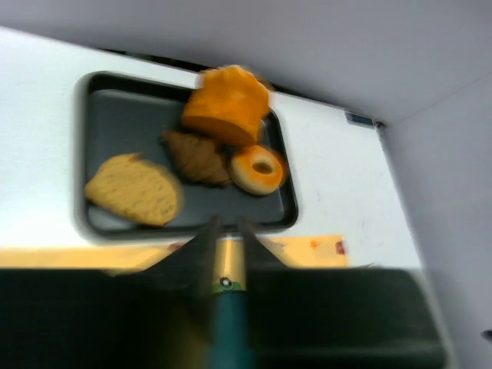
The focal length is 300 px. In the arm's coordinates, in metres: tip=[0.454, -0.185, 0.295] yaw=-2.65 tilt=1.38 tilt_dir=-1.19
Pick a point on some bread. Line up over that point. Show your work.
Bread: at (134, 190)
Where the gripper would land: (118, 288)
Gap right in the picture ~ -0.006 m (measured in the arm's xy plane; from this camera angle, the point appears right of the landing spot)
Gap up in the picture ~ 0.118 m
Picture right, in the arm's axes = (cos(yaw), sin(yaw)) = (cos(-2.65), sin(-2.65)) = (-0.882, -0.472)
Picture up, in the arm's axes = (-sin(yaw), cos(yaw)) = (0.472, -0.882)
Move = gap right * picture right + gap up * picture up = -0.006 * (-0.882, -0.472) + 0.118 * (0.472, -0.882) = (0.061, -0.101) m
Goal = tip + move = (0.454, -0.185) + (0.061, -0.101) = (0.515, -0.286) m
Length of the move = sqrt(0.061**2 + (-0.101)**2) = 0.118 m
Lined up to begin with (within 0.02 m)? 0.118 >= 0.02, so no
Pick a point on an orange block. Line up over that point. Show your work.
Orange block: at (227, 104)
Where the gripper would land: (118, 288)
Gap right in the picture ~ 0.076 m
Gap up in the picture ~ 0.231 m
Picture right, in the arm's axes = (cos(yaw), sin(yaw)) = (cos(-2.65), sin(-2.65)) = (-0.882, -0.472)
Picture up, in the arm's axes = (-sin(yaw), cos(yaw)) = (0.472, -0.882)
Move = gap right * picture right + gap up * picture up = 0.076 * (-0.882, -0.472) + 0.231 * (0.472, -0.882) = (0.042, -0.240) m
Goal = tip + move = (0.454, -0.185) + (0.042, -0.240) = (0.496, -0.425) m
Length of the move = sqrt(0.042**2 + (-0.240)**2) = 0.244 m
Lined up to begin with (within 0.02 m)? 0.244 >= 0.02, so no
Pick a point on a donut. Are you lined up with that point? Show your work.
Donut: at (257, 169)
Where the gripper would land: (118, 288)
Gap right in the picture ~ 0.178 m
Gap up in the picture ~ 0.199 m
Picture right, in the arm's axes = (cos(yaw), sin(yaw)) = (cos(-2.65), sin(-2.65)) = (-0.882, -0.472)
Picture up, in the arm's axes = (-sin(yaw), cos(yaw)) = (0.472, -0.882)
Move = gap right * picture right + gap up * picture up = 0.178 * (-0.882, -0.472) + 0.199 * (0.472, -0.882) = (-0.063, -0.260) m
Goal = tip + move = (0.454, -0.185) + (-0.063, -0.260) = (0.391, -0.445) m
Length of the move = sqrt((-0.063)**2 + (-0.260)**2) = 0.268 m
Lined up (within 0.02 m)? 0.268 >= 0.02, so no
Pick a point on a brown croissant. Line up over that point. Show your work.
Brown croissant: at (198, 157)
Where the gripper would land: (118, 288)
Gap right in the picture ~ 0.067 m
Gap up in the picture ~ 0.175 m
Picture right, in the arm's axes = (cos(yaw), sin(yaw)) = (cos(-2.65), sin(-2.65)) = (-0.882, -0.472)
Picture up, in the arm's axes = (-sin(yaw), cos(yaw)) = (0.472, -0.882)
Move = gap right * picture right + gap up * picture up = 0.067 * (-0.882, -0.472) + 0.175 * (0.472, -0.882) = (0.024, -0.186) m
Goal = tip + move = (0.454, -0.185) + (0.024, -0.186) = (0.478, -0.371) m
Length of the move = sqrt(0.024**2 + (-0.186)**2) = 0.188 m
Lined up to begin with (within 0.02 m)? 0.188 >= 0.02, so no
